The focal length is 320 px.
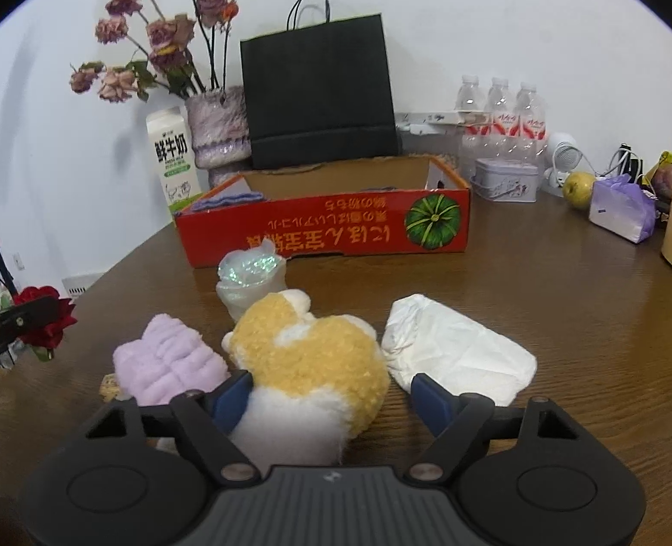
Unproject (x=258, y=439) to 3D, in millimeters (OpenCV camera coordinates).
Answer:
(-28, 59, 101)

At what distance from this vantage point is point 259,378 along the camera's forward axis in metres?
0.12

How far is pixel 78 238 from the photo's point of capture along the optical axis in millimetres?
825

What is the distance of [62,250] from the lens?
86.0 cm

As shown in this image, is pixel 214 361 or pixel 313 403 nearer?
pixel 313 403

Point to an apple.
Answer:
[578,190]

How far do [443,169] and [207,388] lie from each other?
0.39 metres

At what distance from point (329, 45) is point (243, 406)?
0.53 m

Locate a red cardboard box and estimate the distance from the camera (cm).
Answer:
(324, 233), 33.3 cm

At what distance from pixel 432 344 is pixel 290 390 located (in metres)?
0.12

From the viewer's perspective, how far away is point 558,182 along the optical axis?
1.696 feet

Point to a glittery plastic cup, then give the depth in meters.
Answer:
[249,280], 0.230 meters

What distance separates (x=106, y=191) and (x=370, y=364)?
3.132 feet

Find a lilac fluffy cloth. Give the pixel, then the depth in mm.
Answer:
(165,367), 147 mm

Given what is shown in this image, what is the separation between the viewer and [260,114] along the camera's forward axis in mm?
506

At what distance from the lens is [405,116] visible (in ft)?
1.60

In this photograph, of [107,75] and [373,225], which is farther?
[107,75]

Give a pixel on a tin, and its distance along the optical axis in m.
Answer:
(507, 179), 0.465 m

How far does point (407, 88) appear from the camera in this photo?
546 mm

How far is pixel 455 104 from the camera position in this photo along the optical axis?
545mm

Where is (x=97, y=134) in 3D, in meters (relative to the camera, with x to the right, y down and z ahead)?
(-0.658, -0.408, 0.646)

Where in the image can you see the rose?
[51, 336]

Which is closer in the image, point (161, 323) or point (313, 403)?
point (313, 403)
